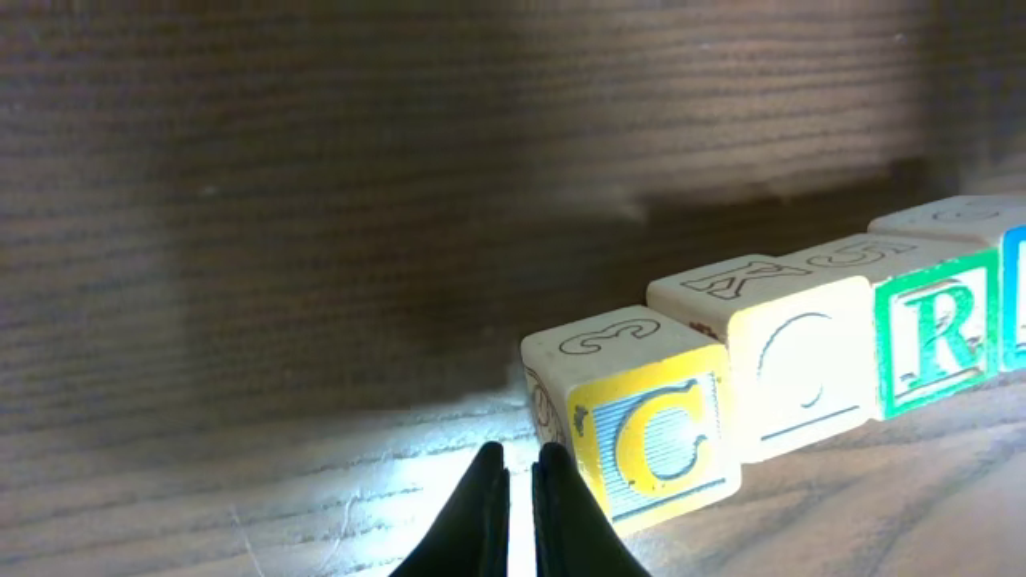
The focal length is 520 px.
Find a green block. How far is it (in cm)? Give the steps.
Location: (935, 314)
Opposite edges: (936, 267), (941, 397)
Apparent span = √((941 - 936)² + (397 - 267)²) = 130 px
True span ≈ 2.6 cm
Depth = focal length · true span / apparent span = 520 · 2.6 / 130 = 10.4 cm
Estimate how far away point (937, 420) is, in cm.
14.5
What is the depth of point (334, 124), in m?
0.096
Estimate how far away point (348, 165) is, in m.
0.098
